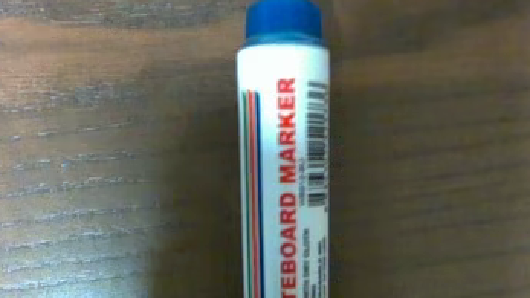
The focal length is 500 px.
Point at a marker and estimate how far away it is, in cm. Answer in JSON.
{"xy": [283, 57], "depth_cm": 7.7}
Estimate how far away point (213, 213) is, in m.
0.10
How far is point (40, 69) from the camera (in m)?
0.09
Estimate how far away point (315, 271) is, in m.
0.08
